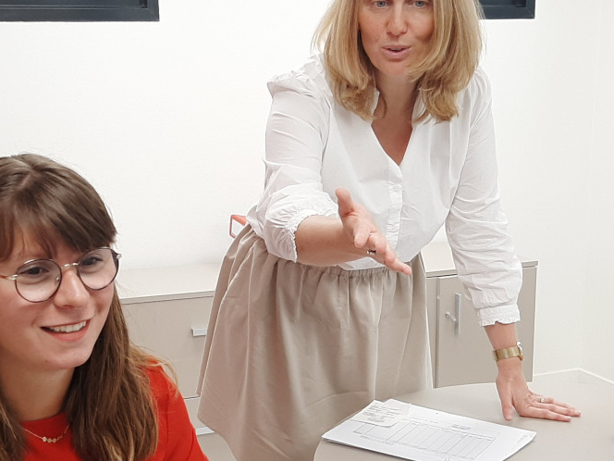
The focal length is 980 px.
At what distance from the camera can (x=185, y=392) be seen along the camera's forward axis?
330 centimetres

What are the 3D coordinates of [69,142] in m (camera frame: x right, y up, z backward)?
(-0.85, 0.32, -3.50)

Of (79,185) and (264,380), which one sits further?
(264,380)

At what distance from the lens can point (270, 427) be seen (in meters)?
2.01

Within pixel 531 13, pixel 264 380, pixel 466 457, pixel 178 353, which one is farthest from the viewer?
pixel 531 13

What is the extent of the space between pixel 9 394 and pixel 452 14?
108 cm

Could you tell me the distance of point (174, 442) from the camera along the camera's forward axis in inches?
57.4

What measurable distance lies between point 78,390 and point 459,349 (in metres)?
2.43

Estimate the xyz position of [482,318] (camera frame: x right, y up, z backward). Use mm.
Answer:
(367, -187, -2082)

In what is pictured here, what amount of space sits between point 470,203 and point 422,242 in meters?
0.13

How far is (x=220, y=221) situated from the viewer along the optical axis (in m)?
3.75

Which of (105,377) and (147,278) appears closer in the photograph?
(105,377)

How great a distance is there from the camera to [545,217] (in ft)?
14.3

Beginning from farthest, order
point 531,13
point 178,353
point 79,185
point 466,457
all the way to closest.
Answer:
point 531,13, point 178,353, point 466,457, point 79,185

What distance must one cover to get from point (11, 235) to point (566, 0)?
11.4 ft

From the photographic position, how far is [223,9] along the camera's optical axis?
3.65 m

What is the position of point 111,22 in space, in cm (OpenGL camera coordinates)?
(-70, 73, -350)

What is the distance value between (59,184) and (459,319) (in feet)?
8.23

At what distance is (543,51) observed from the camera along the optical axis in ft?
13.9

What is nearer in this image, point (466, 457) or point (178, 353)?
point (466, 457)

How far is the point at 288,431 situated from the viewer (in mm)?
1997

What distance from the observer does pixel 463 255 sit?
6.97ft

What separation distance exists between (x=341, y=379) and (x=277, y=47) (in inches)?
79.3
